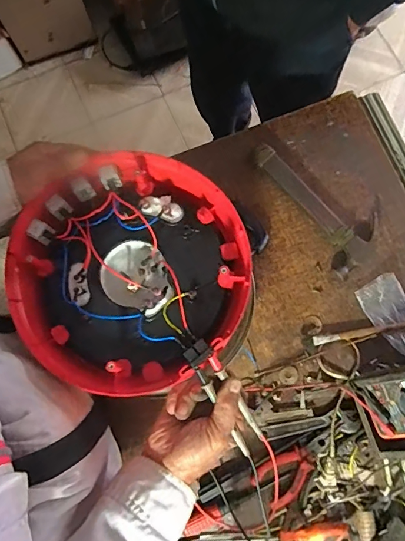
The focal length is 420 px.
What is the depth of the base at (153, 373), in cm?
48.0
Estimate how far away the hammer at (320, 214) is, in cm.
64.4
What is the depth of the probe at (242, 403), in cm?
44.8
